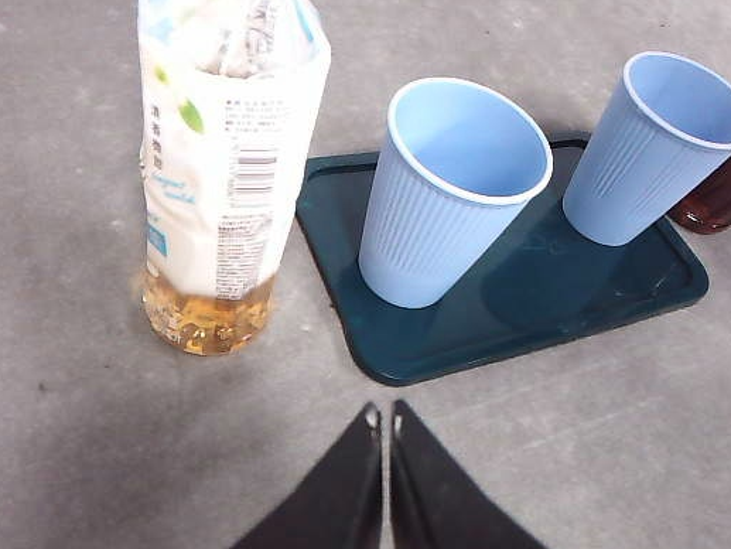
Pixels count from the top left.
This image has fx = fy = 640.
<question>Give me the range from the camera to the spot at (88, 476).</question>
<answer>Roughly 28 centimeters</answer>
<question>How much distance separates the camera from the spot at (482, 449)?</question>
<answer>Roughly 33 centimeters</answer>
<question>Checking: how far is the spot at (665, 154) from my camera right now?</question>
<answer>Roughly 36 centimeters</answer>
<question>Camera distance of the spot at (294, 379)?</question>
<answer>Roughly 33 centimeters</answer>
